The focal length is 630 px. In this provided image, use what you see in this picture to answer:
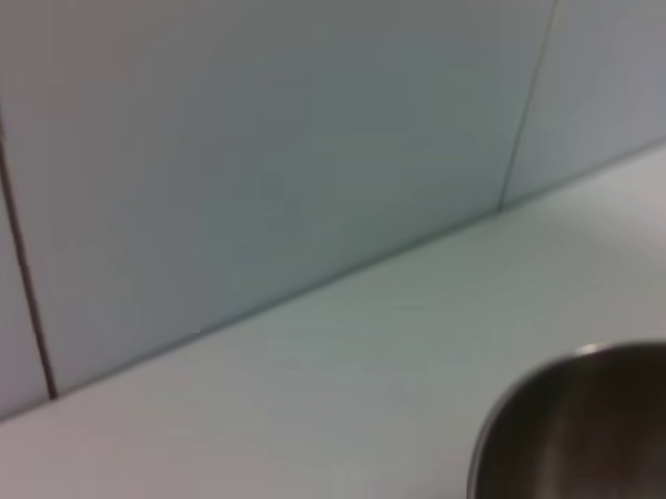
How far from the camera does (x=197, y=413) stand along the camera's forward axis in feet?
1.138

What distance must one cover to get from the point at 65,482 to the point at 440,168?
317 millimetres

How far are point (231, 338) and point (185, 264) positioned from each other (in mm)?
64

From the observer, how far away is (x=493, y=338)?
0.414m

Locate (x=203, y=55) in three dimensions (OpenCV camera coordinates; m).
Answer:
(-0.059, -0.095, 0.306)

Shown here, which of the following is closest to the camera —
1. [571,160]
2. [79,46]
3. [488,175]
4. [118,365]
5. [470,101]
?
[79,46]

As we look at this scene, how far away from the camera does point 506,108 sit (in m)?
0.488

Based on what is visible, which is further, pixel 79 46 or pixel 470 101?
pixel 470 101

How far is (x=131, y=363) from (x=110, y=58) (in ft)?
0.580

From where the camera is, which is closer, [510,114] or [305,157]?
[305,157]

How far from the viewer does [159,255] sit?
346 millimetres

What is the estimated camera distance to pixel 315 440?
335 millimetres

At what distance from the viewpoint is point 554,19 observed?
47.3 centimetres

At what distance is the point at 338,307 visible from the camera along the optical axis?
1.416 feet

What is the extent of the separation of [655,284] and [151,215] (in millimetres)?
370

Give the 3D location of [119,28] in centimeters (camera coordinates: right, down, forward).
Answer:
(-8.9, -9.7, 27.6)

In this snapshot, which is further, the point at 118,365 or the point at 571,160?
the point at 571,160

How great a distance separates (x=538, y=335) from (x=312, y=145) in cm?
19.3

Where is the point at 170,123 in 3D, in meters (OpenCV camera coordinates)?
(-0.076, -0.063, 0.312)

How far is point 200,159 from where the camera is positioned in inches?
13.09

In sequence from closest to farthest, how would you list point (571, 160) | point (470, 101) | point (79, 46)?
1. point (79, 46)
2. point (470, 101)
3. point (571, 160)

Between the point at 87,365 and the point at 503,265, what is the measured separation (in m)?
0.304

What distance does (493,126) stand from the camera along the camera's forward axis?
48.9 centimetres
